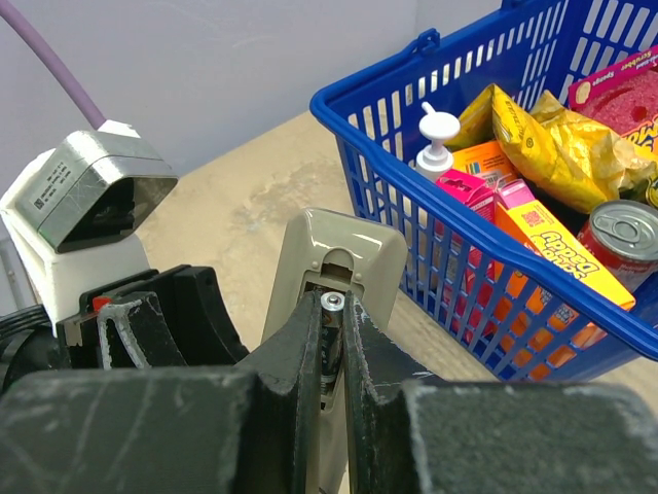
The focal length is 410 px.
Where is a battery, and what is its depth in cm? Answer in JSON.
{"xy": [332, 303], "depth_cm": 12.9}
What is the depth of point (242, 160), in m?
0.596
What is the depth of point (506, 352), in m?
0.325
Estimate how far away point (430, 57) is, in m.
0.354
